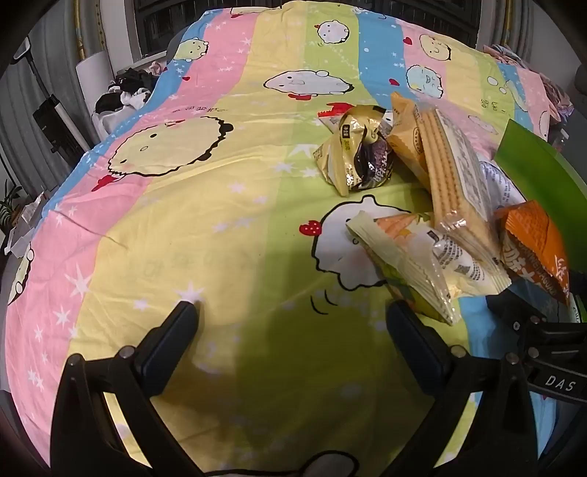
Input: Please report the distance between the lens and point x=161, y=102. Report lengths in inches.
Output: 11.6
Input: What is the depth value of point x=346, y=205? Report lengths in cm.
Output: 14.6
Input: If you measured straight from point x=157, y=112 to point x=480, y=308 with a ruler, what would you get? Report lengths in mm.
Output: 445
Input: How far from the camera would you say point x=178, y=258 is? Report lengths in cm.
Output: 12.0
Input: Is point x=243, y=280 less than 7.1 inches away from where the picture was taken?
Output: yes
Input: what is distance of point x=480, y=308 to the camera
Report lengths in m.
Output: 0.096
